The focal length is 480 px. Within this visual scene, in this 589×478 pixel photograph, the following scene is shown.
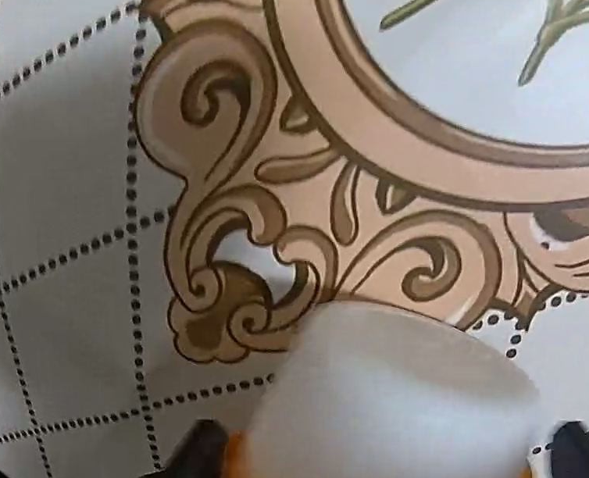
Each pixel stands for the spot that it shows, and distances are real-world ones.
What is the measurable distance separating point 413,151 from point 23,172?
0.369ft

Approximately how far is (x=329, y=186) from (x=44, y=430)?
14.6 centimetres

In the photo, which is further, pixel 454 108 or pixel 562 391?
pixel 562 391

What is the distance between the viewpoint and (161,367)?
144 millimetres

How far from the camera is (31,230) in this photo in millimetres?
135

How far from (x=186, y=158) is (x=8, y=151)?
0.200 feet

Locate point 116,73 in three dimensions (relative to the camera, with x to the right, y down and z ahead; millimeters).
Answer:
(-49, -44, 118)

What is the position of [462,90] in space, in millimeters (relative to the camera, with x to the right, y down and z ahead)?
(39, -37, 108)

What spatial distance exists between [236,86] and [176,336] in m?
0.073

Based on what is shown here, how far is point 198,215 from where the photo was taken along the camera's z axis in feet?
0.417

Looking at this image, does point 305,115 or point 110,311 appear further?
point 110,311

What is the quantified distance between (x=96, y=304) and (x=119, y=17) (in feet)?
0.272

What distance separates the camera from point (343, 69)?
111 mm

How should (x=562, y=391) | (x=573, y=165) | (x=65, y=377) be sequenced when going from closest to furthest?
(x=573, y=165) < (x=562, y=391) < (x=65, y=377)

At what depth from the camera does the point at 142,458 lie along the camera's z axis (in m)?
0.159

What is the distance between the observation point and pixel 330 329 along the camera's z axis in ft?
0.371

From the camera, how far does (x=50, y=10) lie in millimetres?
114

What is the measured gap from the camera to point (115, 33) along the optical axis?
11.4 centimetres

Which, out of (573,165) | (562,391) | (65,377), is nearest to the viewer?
(573,165)

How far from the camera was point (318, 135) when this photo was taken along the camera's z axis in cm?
11.7

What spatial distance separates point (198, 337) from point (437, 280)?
7.1 cm

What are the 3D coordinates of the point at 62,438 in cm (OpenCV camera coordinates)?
(-9.4, 7.3, 16.2)
